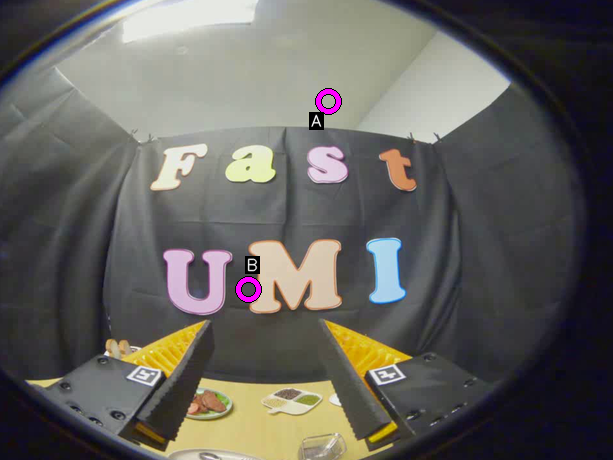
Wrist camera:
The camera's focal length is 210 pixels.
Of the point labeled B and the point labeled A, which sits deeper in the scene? The point labeled A.
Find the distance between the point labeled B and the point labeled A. 9.2 ft.
